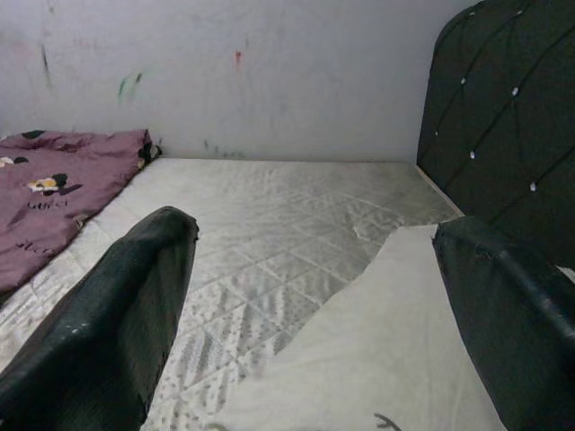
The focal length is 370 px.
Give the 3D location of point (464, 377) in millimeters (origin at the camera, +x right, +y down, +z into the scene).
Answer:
(177, 166, 367)

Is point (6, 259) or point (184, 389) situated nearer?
point (184, 389)

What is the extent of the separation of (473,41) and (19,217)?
4.321ft

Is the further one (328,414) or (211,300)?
(211,300)

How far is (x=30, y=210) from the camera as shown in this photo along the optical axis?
0.993 meters

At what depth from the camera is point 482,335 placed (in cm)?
8.1

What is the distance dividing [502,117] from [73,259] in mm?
1058

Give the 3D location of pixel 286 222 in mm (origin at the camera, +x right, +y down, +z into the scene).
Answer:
(-7, 24, 998)

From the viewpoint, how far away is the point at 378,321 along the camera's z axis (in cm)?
44.6

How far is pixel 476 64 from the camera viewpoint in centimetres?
99.0

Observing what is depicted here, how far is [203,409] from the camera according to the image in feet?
1.632

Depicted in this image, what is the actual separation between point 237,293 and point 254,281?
0.160ft

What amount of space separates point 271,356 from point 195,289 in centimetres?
22.8

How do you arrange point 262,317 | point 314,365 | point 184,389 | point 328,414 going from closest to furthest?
1. point 328,414
2. point 314,365
3. point 184,389
4. point 262,317

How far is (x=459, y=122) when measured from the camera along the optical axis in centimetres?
108.6

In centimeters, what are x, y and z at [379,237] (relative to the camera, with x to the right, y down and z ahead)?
(23.3, 6.2, 93.2)

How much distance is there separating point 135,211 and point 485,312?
106.9 cm

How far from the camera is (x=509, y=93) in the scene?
84.5cm

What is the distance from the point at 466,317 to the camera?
0.287 feet

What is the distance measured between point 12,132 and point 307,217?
1.316 metres

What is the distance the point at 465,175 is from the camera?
3.432 ft

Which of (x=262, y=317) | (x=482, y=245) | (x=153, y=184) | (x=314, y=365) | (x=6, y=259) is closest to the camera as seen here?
(x=482, y=245)
